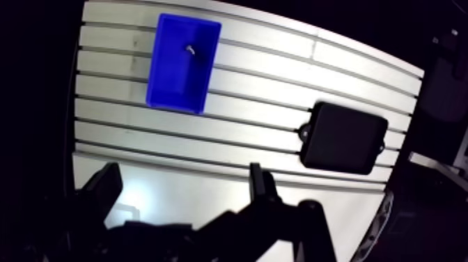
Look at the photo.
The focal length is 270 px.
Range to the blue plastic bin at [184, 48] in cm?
47.4 cm
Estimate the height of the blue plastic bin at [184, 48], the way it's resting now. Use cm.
6.8 cm
